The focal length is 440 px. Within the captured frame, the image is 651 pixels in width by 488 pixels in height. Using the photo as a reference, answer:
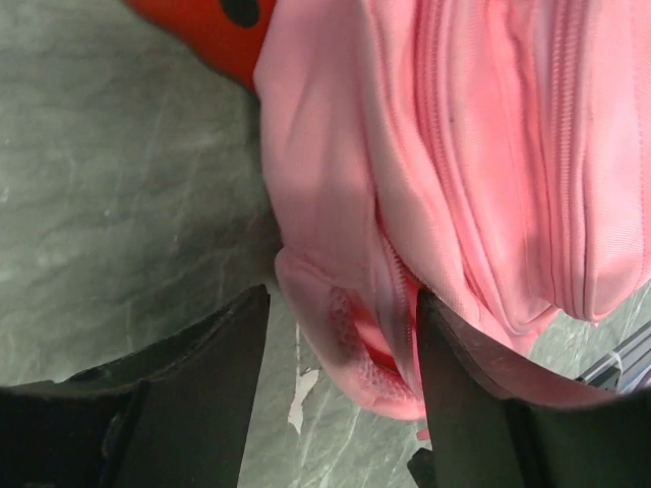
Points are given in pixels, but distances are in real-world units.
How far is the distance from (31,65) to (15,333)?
0.08 m

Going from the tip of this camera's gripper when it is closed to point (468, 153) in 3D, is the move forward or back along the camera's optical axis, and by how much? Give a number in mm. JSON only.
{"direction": "back", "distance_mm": 28}

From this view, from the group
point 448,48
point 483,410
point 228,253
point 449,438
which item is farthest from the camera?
point 228,253

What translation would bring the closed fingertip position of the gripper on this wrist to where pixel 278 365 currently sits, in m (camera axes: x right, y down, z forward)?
(-0.026, 0.035, 0.047)

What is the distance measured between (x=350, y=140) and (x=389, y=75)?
0.070 feet

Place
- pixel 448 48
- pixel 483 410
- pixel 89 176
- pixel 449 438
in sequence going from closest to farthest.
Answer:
pixel 483 410 → pixel 449 438 → pixel 448 48 → pixel 89 176

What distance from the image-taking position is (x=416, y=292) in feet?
0.45

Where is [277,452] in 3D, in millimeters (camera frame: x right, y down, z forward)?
(-22, 98, 208)

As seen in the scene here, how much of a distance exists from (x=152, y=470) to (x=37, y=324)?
0.301ft

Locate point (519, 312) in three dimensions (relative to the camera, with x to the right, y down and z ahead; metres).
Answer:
(0.070, 0.025, 0.152)

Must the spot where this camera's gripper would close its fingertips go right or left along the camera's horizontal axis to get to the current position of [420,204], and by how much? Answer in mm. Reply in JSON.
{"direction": "right", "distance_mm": 21}

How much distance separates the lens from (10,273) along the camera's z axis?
0.430 feet

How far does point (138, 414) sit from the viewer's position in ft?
0.21

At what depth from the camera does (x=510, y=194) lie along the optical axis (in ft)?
0.43

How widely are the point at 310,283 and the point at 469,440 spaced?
84 mm

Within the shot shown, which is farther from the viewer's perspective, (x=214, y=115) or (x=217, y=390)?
(x=214, y=115)

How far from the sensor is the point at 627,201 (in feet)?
0.42

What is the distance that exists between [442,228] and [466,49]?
49 mm

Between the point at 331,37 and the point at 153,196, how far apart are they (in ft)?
0.25

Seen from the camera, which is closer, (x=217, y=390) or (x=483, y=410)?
(x=483, y=410)

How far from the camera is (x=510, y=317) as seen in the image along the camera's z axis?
0.15 m

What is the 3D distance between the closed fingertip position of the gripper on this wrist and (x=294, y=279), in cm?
1.8

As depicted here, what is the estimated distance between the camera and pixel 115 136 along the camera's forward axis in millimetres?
138

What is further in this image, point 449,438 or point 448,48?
point 448,48

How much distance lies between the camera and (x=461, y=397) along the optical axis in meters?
0.08

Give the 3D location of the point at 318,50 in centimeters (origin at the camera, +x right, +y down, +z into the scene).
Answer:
(-0.2, -5.6, 12.6)

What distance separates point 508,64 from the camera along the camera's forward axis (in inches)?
4.74
